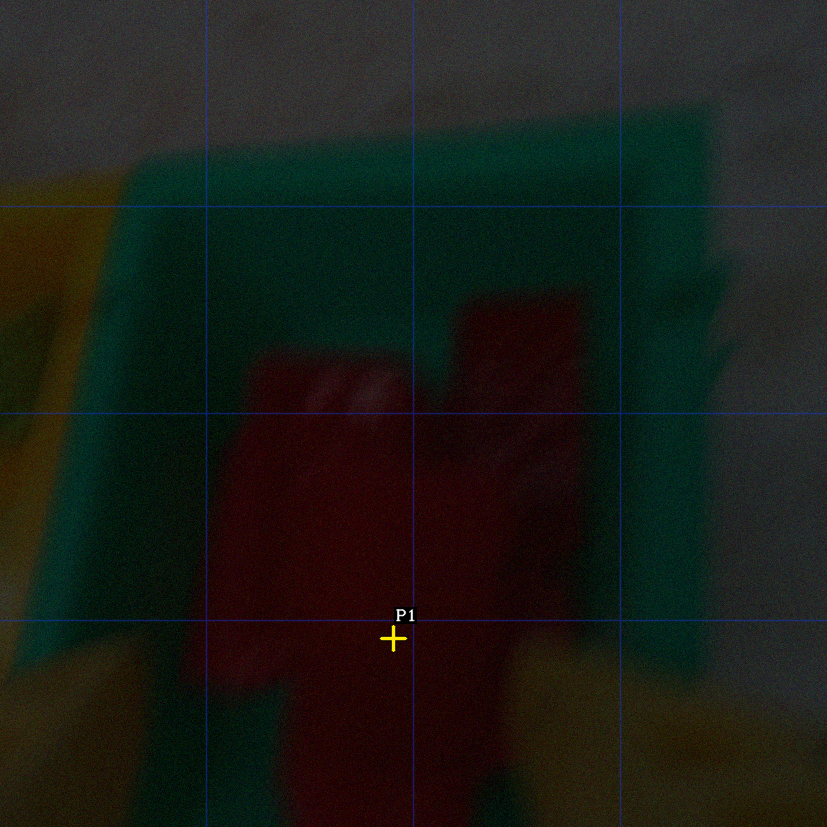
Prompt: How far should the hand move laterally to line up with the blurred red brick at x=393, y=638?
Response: Right by 11 mm

